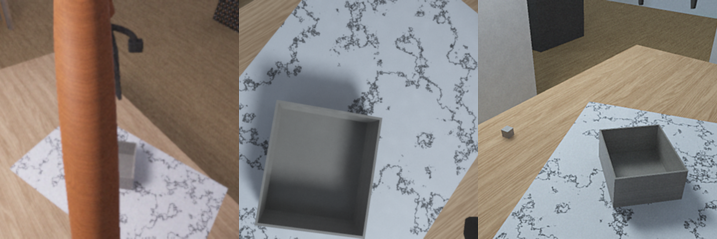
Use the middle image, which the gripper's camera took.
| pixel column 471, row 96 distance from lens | 51.9 centimeters |
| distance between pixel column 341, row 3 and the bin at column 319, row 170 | 27.7 centimeters |
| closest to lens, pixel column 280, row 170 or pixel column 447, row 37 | Pixel column 280, row 170 |
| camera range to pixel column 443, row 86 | 51.0 centimeters |
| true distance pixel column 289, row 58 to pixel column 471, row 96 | 31.5 centimeters |
